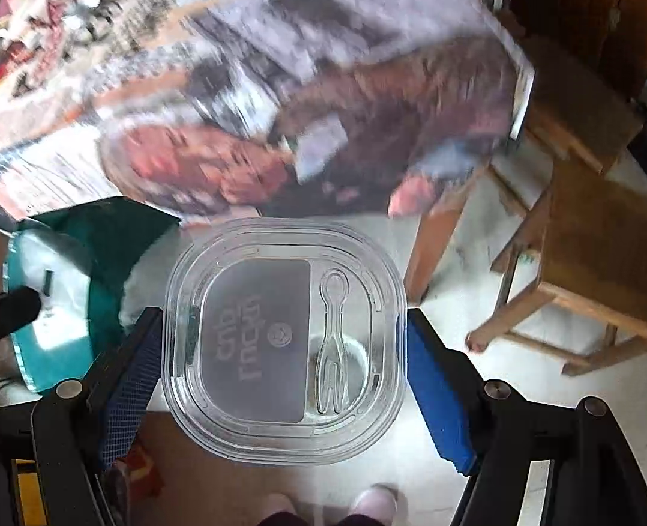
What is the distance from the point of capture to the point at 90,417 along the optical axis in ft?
0.213

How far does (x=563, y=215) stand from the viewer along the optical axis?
0.498 m

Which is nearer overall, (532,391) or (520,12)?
(532,391)

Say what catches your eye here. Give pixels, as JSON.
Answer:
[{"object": "clear plastic food container", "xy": [284, 341]}]

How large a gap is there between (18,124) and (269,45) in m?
0.318

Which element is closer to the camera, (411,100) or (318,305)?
(318,305)

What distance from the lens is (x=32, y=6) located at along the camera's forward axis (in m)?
0.378

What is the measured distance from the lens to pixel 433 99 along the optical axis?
26.8cm

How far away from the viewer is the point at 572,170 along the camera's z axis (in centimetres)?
52.6

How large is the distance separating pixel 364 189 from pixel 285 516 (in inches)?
28.70

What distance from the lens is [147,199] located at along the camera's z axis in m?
0.386

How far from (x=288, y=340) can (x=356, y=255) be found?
0.127 feet

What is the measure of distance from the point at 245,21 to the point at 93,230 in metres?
0.281

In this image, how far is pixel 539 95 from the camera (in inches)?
23.24

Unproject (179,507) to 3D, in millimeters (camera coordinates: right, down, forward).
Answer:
(-347, 659, 767)

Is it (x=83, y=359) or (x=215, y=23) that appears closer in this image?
(x=83, y=359)

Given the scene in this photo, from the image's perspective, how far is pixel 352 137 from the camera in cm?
30.9

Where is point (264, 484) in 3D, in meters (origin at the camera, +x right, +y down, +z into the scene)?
(-0.126, 0.549, 0.789)
